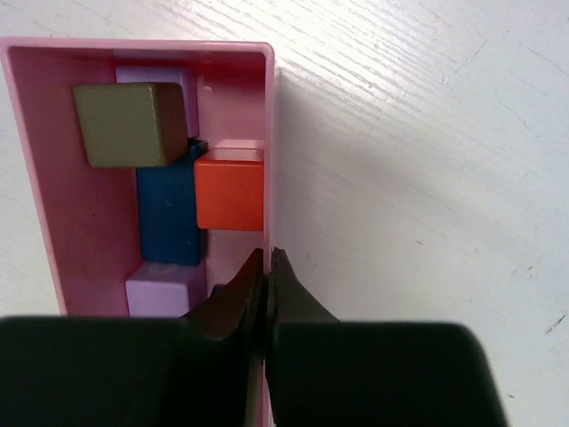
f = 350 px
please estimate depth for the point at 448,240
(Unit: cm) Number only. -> 18.3
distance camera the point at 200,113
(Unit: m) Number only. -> 0.161
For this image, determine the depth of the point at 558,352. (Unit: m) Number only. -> 0.204
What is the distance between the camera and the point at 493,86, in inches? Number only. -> 6.2
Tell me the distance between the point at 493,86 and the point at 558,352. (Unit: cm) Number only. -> 16.1
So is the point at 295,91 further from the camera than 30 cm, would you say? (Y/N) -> N
